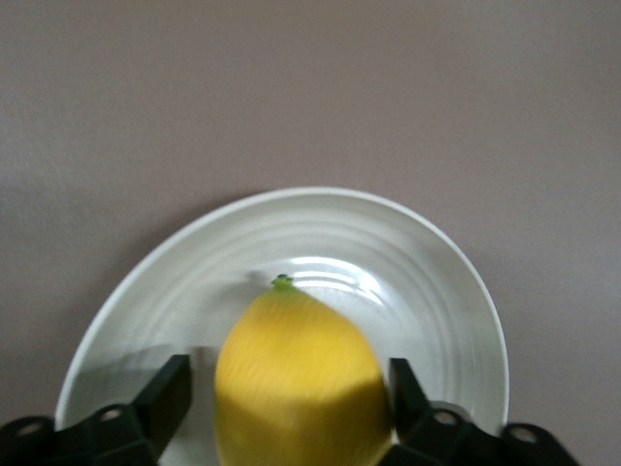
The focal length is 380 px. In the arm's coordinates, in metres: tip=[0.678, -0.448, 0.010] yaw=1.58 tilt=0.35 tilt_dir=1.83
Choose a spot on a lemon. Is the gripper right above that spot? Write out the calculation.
Lemon: at (300, 379)
Where the gripper would land: (289, 379)
Error right in the image ≈ -0.007 m (measured in the arm's xy plane; from this camera angle, the point appears right of the landing spot)
Error up in the image ≈ 0.014 m
Image right, in the arm's axes = (cos(yaw), sin(yaw)) = (cos(1.58), sin(1.58)) = (-0.009, 1.000)
Image up, in the arm's axes = (-sin(yaw), cos(yaw)) = (-1.000, -0.009)
Move = error right × image right + error up × image up = -0.007 × (-0.009, 1.000) + 0.014 × (-1.000, -0.009) = (-0.014, -0.007) m
Goal = tip + move = (0.678, -0.448) + (-0.014, -0.007) = (0.664, -0.455) m
Distance to move = √((-0.014)² + (-0.007)²) = 0.016 m
Lined up (within 0.02 m)? 0.016 < 0.02, so yes
